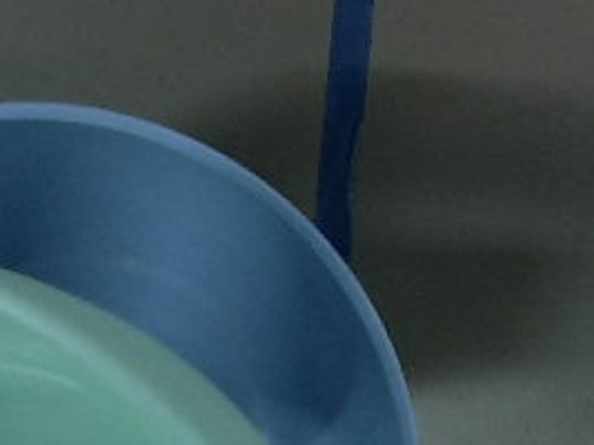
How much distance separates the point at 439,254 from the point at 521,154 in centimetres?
3.2

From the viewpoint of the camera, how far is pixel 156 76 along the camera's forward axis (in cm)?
27.1

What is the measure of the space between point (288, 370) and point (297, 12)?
9.0 centimetres

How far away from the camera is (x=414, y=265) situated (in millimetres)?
268

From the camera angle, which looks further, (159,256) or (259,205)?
(159,256)

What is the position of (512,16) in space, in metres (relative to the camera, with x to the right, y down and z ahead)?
(0.053, -0.051, 0.265)

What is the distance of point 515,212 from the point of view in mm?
266

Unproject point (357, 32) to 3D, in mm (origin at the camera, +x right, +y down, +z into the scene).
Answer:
(15, -47, 267)

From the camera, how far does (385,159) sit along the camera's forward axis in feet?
0.877

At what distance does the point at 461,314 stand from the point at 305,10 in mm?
87

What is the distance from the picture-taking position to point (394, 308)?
10.60 inches

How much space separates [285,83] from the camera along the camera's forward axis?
26.9 cm

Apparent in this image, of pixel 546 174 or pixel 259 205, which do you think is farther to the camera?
pixel 546 174

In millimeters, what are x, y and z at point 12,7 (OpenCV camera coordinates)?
(-73, -55, 273)

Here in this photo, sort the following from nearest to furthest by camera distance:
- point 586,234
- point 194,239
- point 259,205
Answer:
point 259,205, point 194,239, point 586,234

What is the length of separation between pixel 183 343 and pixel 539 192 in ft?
0.322

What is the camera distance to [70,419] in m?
0.182

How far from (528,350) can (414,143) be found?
0.200ft

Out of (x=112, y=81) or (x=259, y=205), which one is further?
(x=112, y=81)

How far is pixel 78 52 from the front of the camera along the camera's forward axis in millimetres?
272

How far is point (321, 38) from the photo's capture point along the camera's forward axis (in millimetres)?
268

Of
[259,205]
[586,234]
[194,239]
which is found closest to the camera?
[259,205]

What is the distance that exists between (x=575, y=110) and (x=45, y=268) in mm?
138
